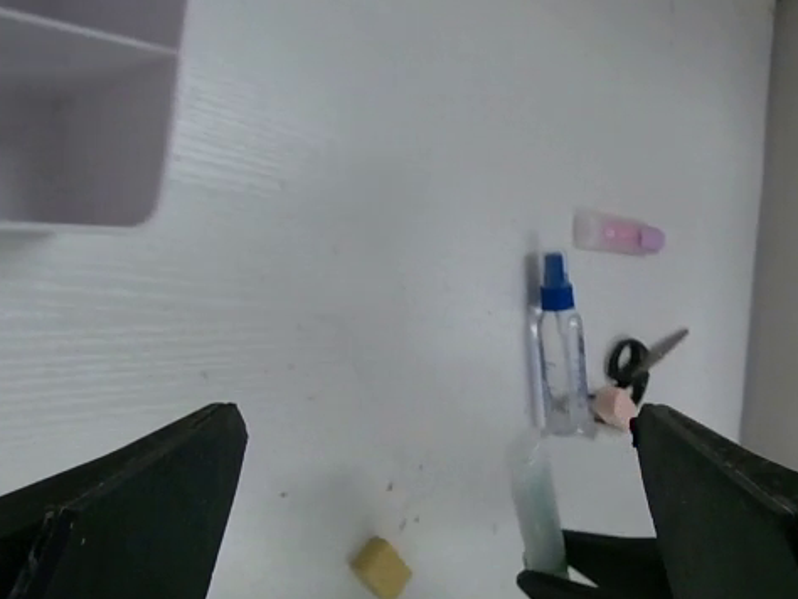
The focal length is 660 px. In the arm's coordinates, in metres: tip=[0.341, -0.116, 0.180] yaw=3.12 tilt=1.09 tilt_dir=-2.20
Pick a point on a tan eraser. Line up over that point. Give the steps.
Tan eraser: at (379, 564)
Going straight down, the gripper lands at: (143, 366)
Offset right in the image ≈ 0.119 m
Offset up in the image ≈ -0.117 m
Image right, in the arm's axes = (cos(yaw), sin(yaw)) = (cos(3.12), sin(3.12)) = (-1.000, 0.022)
Image up, in the arm's axes = (-sin(yaw), cos(yaw)) = (-0.022, -1.000)
Move = offset right * image right + offset up * image up = 0.119 * (-1.000, 0.022) + (-0.117) * (-0.022, -1.000) = (-0.116, 0.120) m
Target = tip + move = (0.341, -0.116) + (-0.116, 0.120) = (0.225, 0.004) m
Length of the move = sqrt((-0.116)^2 + 0.120^2) = 0.167 m
Already lined up (within 0.02 m)? 0.167 >= 0.02, so no
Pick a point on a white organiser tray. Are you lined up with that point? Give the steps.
White organiser tray: at (53, 29)
Going straight down, the gripper lands at: (143, 366)
Offset right in the image ≈ -0.053 m
Offset up in the image ≈ 0.091 m
Image right, in the arm's axes = (cos(yaw), sin(yaw)) = (cos(3.12), sin(3.12)) = (-1.000, 0.022)
Image up, in the arm's axes = (-sin(yaw), cos(yaw)) = (-0.022, -1.000)
Move = offset right * image right + offset up * image up = -0.053 * (-1.000, 0.022) + 0.091 * (-0.022, -1.000) = (0.051, -0.092) m
Target = tip + move = (0.341, -0.116) + (0.051, -0.092) = (0.392, -0.208) m
Length of the move = sqrt(0.051^2 + (-0.092)^2) = 0.105 m
Lined up (within 0.02 m)? 0.105 >= 0.02, so no
